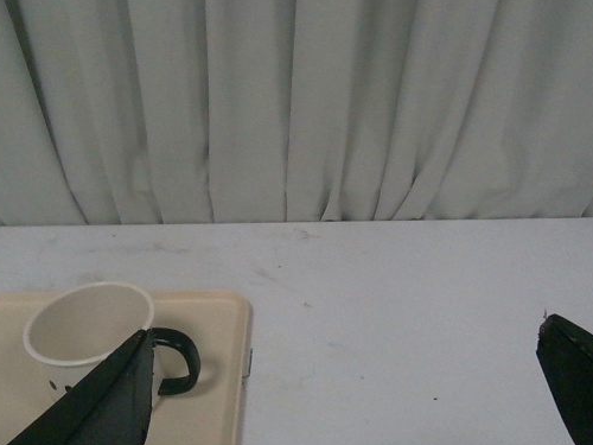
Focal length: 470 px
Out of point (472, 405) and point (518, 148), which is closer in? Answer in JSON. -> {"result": "point (472, 405)"}
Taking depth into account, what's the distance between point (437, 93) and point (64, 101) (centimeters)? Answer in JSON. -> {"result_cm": 42.9}
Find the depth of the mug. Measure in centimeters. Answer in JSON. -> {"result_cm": 40.6}
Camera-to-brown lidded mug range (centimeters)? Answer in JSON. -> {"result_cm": null}
